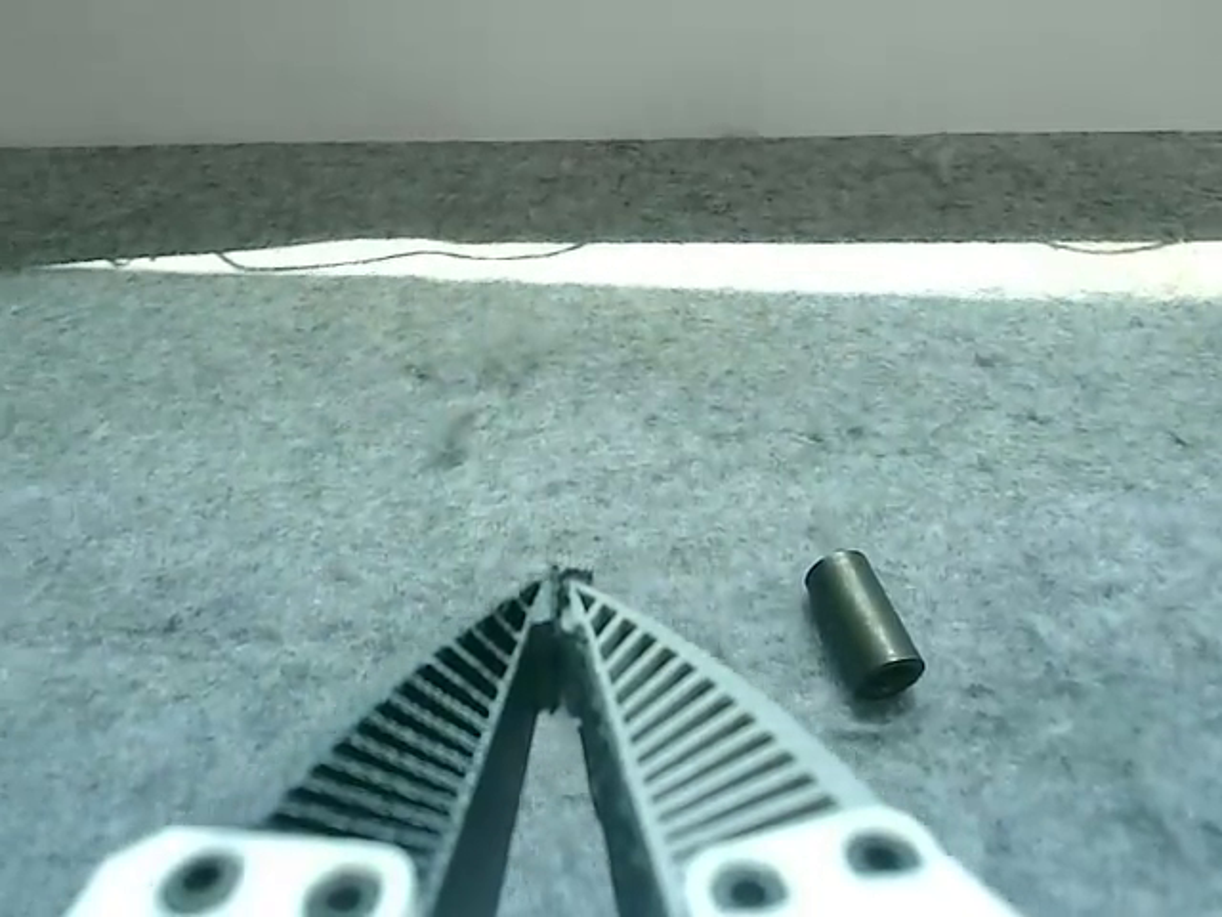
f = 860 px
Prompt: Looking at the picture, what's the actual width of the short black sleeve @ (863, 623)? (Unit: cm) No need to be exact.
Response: The short black sleeve @ (863, 623) is approximately 2 centimetres in width.

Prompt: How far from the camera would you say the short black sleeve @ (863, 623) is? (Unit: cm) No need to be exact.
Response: The short black sleeve @ (863, 623) lies at roughly 21 centimetres from the camera.

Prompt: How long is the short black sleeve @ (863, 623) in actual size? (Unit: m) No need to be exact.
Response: The longest side of the short black sleeve @ (863, 623) is approximately 0.04 metres.

